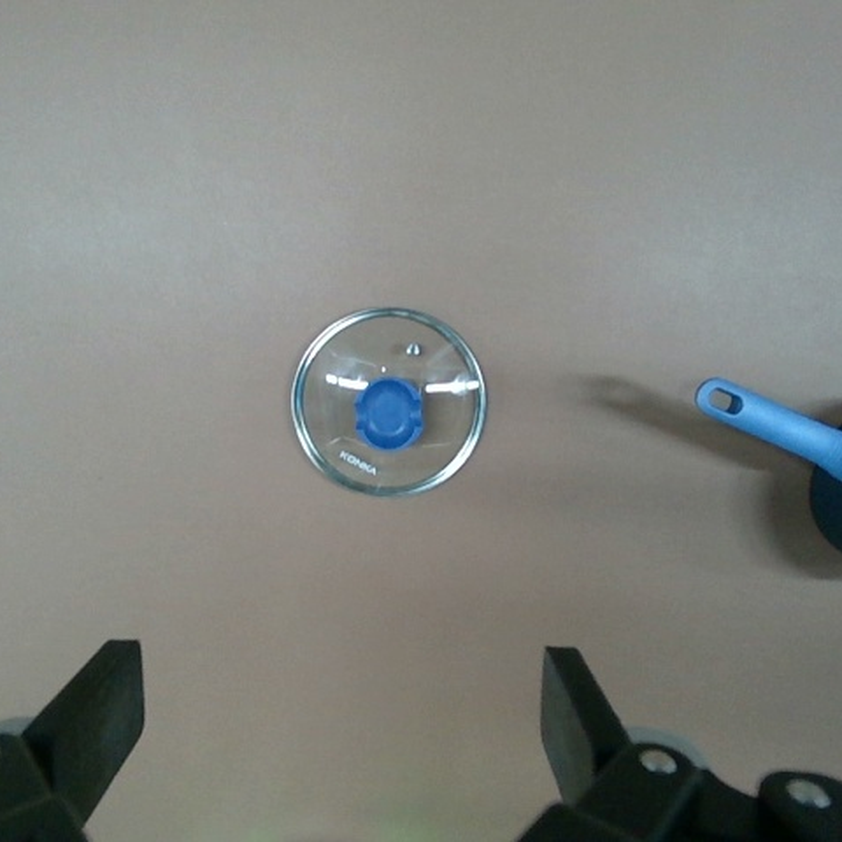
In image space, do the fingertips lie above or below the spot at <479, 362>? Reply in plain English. The fingertips appear below the spot at <479, 362> in the picture.
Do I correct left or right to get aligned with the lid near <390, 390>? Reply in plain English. Relative to my fingers, the lid near <390, 390> is on my right.
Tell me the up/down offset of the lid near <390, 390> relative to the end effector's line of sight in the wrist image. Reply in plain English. In tool coordinates, the vertical delta from the gripper's pointing axis to the lid near <390, 390> is 0.059 m up.
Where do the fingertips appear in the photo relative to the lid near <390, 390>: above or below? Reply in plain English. The fingertips appear below the lid near <390, 390> in the photo.
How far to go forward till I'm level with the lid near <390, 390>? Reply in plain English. The lid near <390, 390> lies ahead of the gripper tips, along the gripper axis, by 0.405 m.
